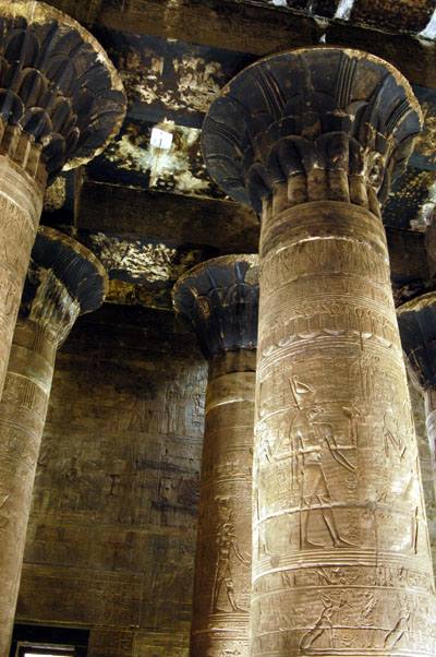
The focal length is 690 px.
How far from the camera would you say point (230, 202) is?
8.84 m

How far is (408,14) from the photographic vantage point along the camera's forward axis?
6.66 metres

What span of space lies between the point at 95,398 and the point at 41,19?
5.64m

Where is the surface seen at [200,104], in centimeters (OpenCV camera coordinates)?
(-17, -217, 670)

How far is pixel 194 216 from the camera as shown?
870 cm

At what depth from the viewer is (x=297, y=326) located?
4.30 m

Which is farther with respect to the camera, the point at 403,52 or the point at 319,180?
the point at 403,52

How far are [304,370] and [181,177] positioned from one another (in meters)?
5.00

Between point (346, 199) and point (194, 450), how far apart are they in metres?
5.63

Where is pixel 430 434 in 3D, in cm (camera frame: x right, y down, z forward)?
(269, 135, 878)

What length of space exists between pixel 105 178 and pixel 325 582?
6.33 meters

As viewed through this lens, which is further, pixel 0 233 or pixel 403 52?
pixel 403 52

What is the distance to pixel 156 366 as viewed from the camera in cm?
1027

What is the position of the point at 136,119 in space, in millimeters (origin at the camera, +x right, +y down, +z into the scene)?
(-894, -2298, 7617)

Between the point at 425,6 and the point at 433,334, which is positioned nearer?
the point at 425,6

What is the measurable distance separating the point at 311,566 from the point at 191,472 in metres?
6.38

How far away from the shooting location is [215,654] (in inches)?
259

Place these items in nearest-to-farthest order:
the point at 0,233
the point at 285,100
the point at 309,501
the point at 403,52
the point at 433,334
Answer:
the point at 309,501
the point at 0,233
the point at 285,100
the point at 403,52
the point at 433,334

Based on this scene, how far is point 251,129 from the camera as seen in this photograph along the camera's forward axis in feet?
19.2

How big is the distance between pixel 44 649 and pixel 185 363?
443 cm

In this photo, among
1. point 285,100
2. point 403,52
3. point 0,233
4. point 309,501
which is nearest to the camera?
point 309,501

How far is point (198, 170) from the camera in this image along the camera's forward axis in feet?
27.6

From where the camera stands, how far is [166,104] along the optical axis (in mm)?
6652
